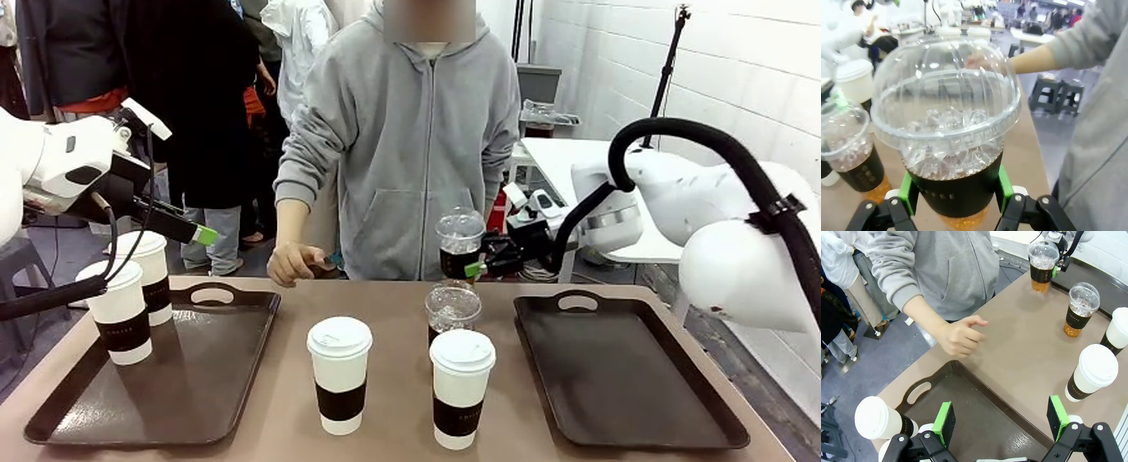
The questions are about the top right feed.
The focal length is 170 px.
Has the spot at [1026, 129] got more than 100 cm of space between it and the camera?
No.
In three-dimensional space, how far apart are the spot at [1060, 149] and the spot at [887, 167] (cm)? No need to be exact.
164 cm.
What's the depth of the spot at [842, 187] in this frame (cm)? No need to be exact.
25 cm.
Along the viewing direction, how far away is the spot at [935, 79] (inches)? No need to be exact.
3 in.
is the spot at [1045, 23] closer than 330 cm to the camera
No.
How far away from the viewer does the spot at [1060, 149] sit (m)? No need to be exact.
1.56 m.
